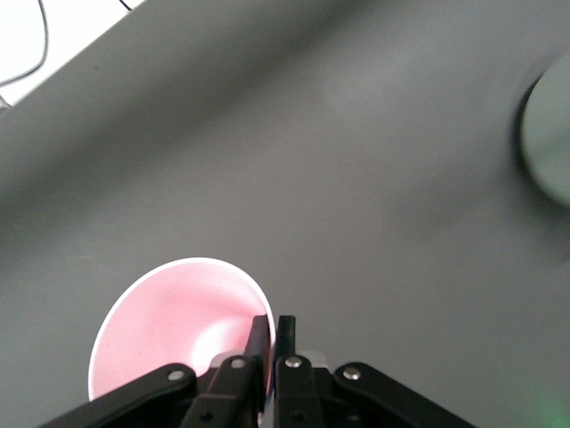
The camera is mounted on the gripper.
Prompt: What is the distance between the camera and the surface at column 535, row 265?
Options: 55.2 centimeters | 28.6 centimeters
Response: 55.2 centimeters

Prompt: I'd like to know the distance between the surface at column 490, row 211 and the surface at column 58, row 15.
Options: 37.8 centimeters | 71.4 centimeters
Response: 71.4 centimeters

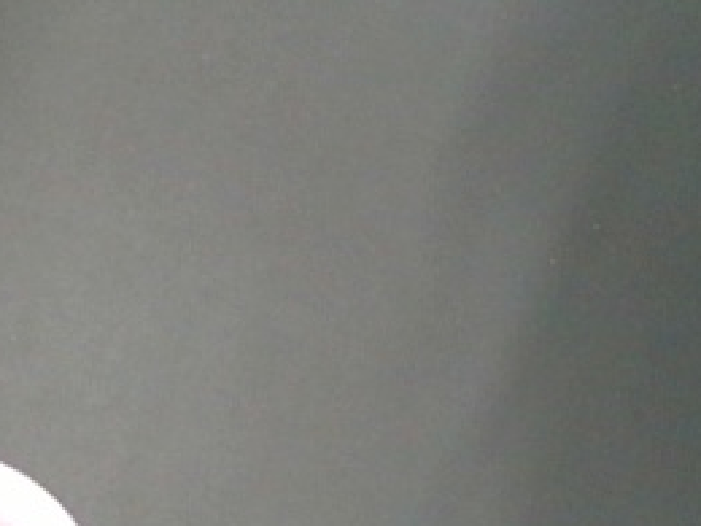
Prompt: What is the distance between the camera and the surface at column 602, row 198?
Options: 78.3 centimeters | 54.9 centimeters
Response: 54.9 centimeters

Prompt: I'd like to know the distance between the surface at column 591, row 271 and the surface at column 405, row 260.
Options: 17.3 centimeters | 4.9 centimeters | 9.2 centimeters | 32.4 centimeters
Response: 9.2 centimeters

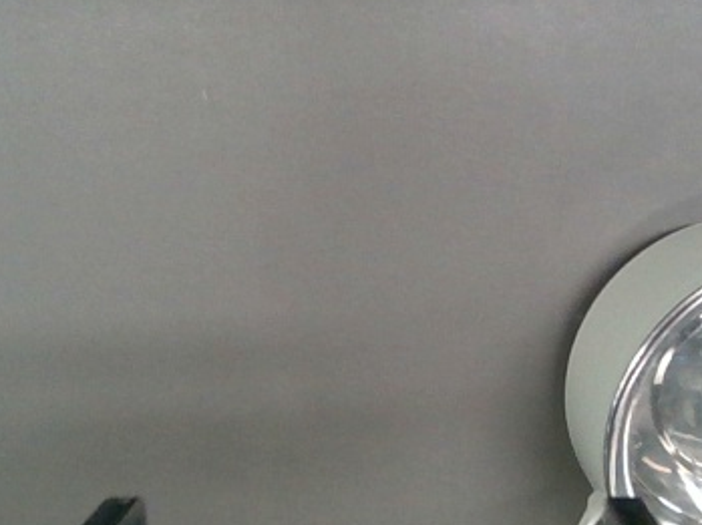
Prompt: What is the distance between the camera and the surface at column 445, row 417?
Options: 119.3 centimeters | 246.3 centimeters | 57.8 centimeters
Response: 57.8 centimeters

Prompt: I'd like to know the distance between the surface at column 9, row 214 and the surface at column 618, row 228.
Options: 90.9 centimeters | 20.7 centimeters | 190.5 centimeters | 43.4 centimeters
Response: 43.4 centimeters

